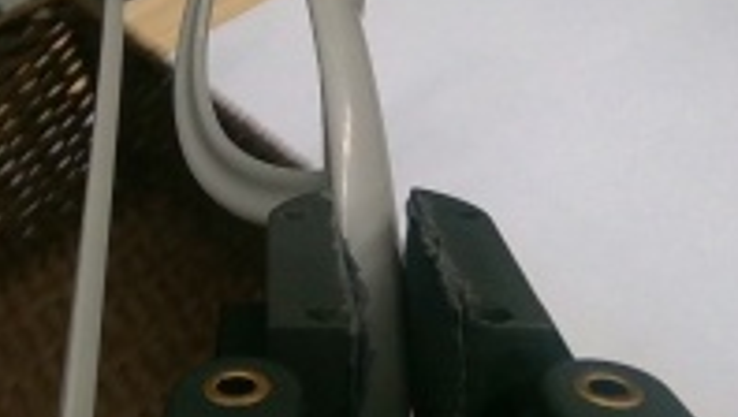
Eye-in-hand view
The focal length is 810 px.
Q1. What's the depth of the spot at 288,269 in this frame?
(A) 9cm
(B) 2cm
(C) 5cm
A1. A

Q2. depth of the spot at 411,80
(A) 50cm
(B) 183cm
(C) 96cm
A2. A

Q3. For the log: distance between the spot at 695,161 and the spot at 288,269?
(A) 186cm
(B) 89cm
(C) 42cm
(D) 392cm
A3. C

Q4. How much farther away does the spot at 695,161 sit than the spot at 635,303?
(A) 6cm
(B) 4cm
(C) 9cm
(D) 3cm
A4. A

